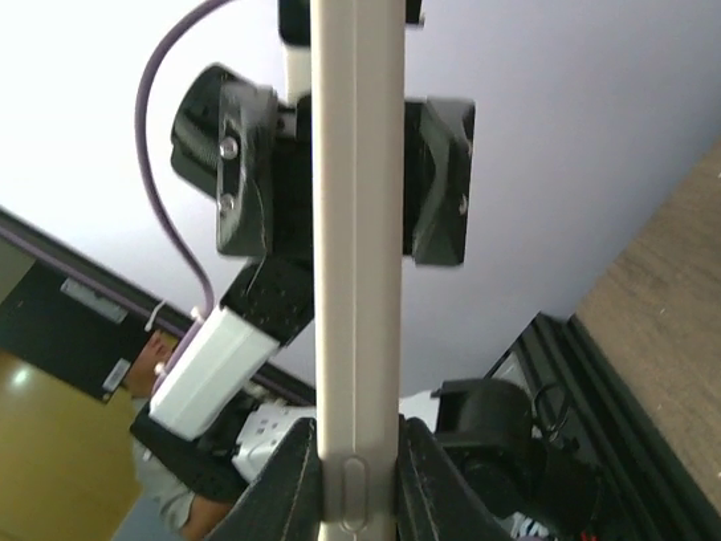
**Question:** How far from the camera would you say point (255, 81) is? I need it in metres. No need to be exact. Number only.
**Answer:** 0.63

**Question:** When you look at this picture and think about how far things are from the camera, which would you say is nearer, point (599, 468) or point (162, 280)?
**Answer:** point (599, 468)

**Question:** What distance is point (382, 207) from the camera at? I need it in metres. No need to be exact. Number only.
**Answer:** 0.07

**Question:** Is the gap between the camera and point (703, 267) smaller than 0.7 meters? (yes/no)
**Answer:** Yes

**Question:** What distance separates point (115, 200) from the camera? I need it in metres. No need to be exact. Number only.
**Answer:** 0.70

